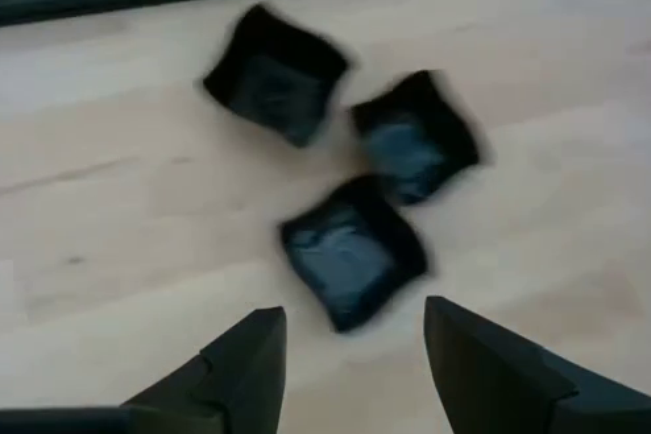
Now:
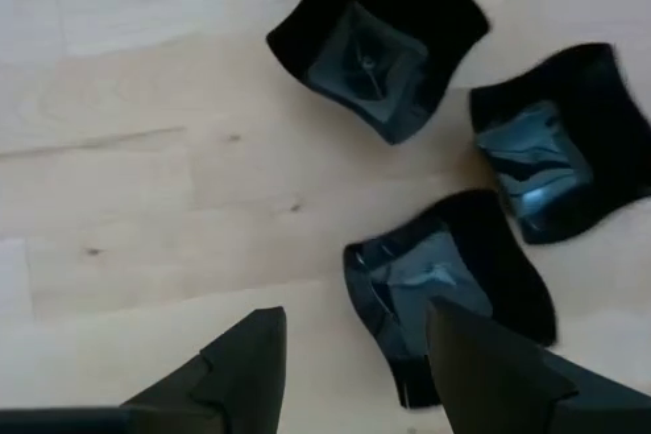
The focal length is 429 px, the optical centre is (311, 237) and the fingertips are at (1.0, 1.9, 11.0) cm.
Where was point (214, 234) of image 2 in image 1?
[177, 234]
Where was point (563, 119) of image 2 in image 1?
[416, 122]
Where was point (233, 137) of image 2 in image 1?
[179, 160]
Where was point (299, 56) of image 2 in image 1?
[224, 94]
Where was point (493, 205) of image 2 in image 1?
[375, 180]
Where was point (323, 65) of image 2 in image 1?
[242, 99]
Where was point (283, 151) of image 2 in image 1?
[221, 165]
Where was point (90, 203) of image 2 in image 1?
[69, 222]
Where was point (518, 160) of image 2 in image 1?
[391, 151]
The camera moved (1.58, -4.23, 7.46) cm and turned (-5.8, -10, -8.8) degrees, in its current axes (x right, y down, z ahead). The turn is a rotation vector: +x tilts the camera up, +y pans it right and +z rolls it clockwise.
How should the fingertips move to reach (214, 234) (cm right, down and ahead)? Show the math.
In image 1: (177, 234)
Lens distortion: small
Without the rotation = (177, 234) rotated by (5.8, 10, 8.8) degrees = (260, 177)
Shift in y = 177 - 234 = -57 px
Pixels from centre = 177 - 237 = -60 px
Depth = (focal length * move down - pixels from centre * move ahead) / shift = (429 * (-4.23) - (-60) * 7.46) / (-57) = (-1814.67 - (-447.6)) / (-57) = -1367.07 / (-57) = 24.0 cm
Right of the camera = (x - centre x) * depth / focal length = (214 - 311) * 24.0 / 429 = -5.4 cm
Down from the camera = (y - centre y) * depth / focal length = (234 - 237) * 24.0 / 429 = -0.2 cm
Offset = (right, down, depth) - fingertips = (-5.4, -0.2, 24.0) - (1.0, 1.9, 11.0) = (-6.4, -2.1, 13.0) cm
Would closing now pinch that exact spot? no
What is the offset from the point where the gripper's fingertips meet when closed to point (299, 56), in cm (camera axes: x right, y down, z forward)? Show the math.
In image 1: (224, 94)
Lens distortion: small
Without the rotation = (224, 94) rotated by (5.8, 10, 8.8) degrees = (325, 40)
Shift in x = 325 - 299 = 26 px
Pixels from centre = 325 - 311 = 14 px
Depth = (focal length * move right - pixels from centre * move ahead) / shift = (429 * 1.58 - 14 * 7.46) / 26 = (677.82 - 104.44) / 26 = 573.38 / 26 = 22.1 cm
Right of the camera = (x - centre x) * depth / focal length = (299 - 311) * 22.1 / 429 = -0.6 cm
Down from the camera = (y - centre y) * depth / focal length = (56 - 237) * 22.1 / 429 = -9.3 cm
Offset = (right, down, depth) - fingertips = (-0.6, -9.3, 22.1) - (1.0, 1.9, 11.0) = (-1.6, -11.2, 11.1) cm
Would closing now pinch that exact spot? no
